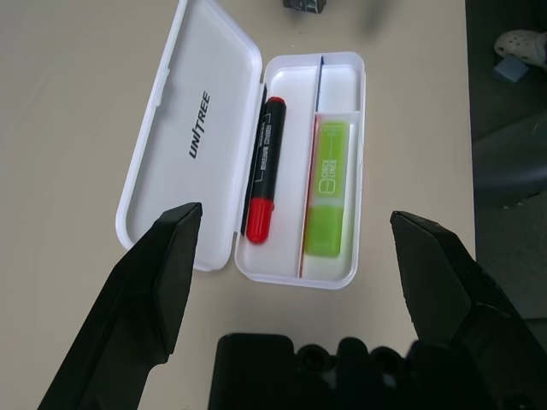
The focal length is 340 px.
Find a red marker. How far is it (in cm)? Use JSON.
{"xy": [261, 207], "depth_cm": 25.0}
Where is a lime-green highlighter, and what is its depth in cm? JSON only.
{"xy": [327, 190], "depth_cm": 24.5}
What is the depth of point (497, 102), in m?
1.041
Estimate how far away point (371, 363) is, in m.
0.062
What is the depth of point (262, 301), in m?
0.240
